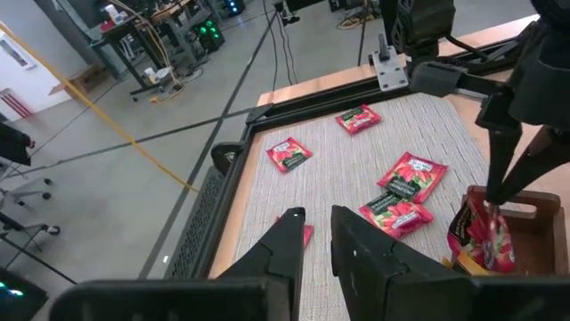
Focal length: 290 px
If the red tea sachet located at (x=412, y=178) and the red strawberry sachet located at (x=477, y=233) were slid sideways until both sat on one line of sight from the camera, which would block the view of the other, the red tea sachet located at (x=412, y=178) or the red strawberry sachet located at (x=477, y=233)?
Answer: the red strawberry sachet
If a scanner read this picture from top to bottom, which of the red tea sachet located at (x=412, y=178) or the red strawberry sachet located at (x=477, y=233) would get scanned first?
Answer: the red tea sachet
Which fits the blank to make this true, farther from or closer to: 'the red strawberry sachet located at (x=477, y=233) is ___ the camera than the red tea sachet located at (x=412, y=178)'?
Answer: closer to
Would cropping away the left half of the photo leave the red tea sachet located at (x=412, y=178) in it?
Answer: yes
